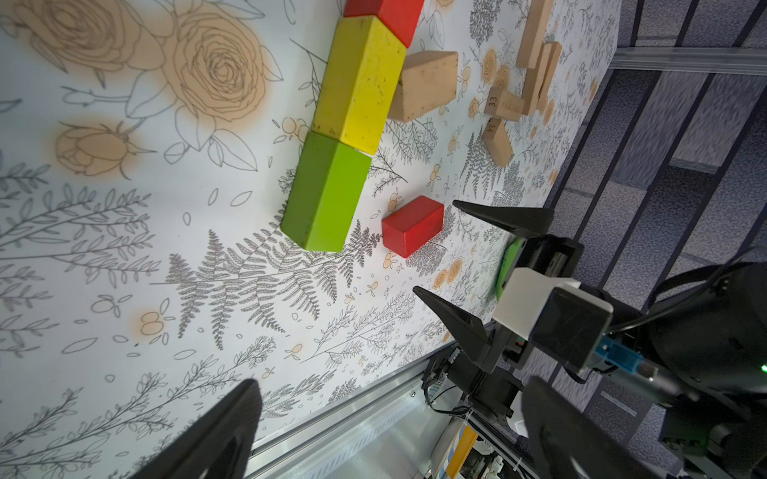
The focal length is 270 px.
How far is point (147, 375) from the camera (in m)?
0.147
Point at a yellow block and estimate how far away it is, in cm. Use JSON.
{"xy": [366, 58], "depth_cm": 13.8}
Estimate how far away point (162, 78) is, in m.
0.108
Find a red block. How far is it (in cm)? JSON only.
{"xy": [411, 226], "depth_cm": 23.3}
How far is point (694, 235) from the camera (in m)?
0.593
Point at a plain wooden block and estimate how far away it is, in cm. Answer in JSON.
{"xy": [496, 142], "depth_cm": 32.2}
